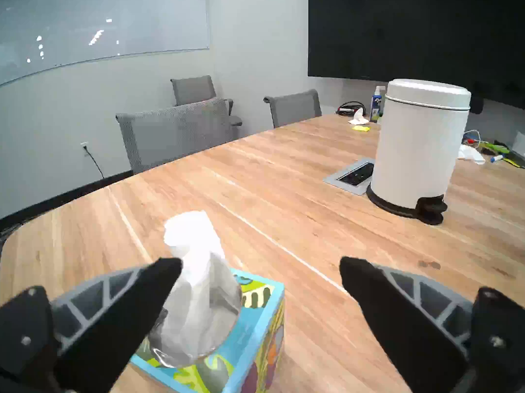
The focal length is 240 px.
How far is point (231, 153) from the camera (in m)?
0.87
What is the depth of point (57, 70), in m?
1.63
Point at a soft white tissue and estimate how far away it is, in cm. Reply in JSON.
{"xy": [191, 237], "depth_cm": 14.1}
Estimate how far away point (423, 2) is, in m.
0.87
